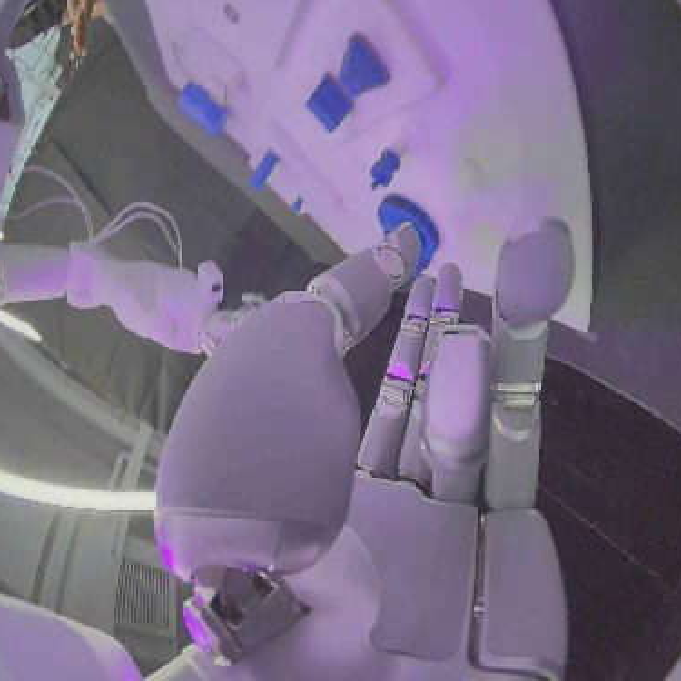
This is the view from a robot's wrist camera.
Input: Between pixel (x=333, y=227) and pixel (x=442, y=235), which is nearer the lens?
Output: Weighing pixel (x=442, y=235) against pixel (x=333, y=227) for camera distance, the nearer is pixel (x=442, y=235).
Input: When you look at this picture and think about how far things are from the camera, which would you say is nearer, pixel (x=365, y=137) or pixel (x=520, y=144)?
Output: Of pixel (x=365, y=137) and pixel (x=520, y=144), the lower depth value goes to pixel (x=520, y=144).
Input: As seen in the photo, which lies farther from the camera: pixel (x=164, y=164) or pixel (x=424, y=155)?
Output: Given pixel (x=164, y=164) and pixel (x=424, y=155), the farther one from the lens is pixel (x=164, y=164).
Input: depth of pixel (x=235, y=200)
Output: Measured from the camera, pixel (x=235, y=200) is 1139 mm away.
